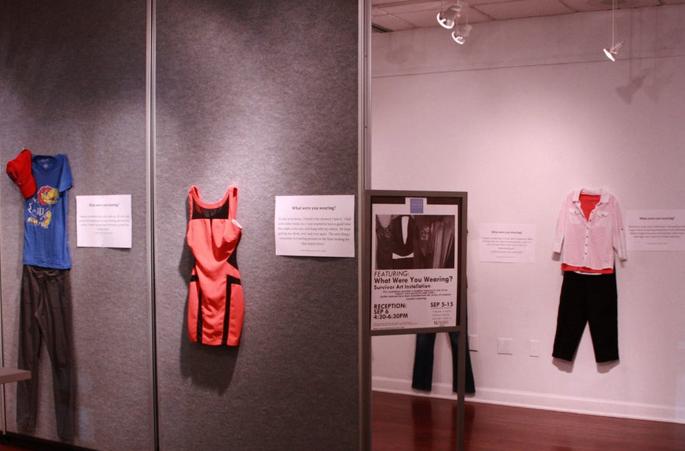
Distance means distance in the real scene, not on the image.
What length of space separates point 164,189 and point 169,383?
1054mm

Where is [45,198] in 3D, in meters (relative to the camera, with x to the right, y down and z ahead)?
(-1.76, -0.16, 4.58)

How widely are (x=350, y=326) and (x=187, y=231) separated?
105 cm

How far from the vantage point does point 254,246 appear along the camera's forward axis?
12.7 ft

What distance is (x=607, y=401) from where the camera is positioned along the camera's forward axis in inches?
217

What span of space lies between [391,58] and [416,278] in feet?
11.2

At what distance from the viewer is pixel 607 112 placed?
5537 mm

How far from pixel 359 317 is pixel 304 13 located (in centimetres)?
149

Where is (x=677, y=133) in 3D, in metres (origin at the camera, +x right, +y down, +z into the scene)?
(2.36, -0.65, 5.35)

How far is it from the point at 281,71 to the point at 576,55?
2.77 m

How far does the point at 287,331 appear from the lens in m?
3.76

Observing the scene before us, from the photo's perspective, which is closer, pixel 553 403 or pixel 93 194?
pixel 93 194

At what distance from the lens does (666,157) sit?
5381 mm

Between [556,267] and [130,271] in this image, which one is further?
[556,267]

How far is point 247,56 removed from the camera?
12.8ft

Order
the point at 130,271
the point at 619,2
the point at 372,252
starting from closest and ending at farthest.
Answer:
the point at 372,252, the point at 130,271, the point at 619,2

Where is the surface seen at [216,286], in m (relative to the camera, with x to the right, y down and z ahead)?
(-0.65, 0.31, 3.91)

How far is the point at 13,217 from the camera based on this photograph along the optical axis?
4.78m

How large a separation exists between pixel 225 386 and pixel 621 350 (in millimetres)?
3038

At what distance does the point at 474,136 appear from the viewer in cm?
600

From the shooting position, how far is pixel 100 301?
441cm

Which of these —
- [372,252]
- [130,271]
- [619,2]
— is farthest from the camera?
[619,2]

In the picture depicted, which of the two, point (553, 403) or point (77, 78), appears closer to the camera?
point (77, 78)
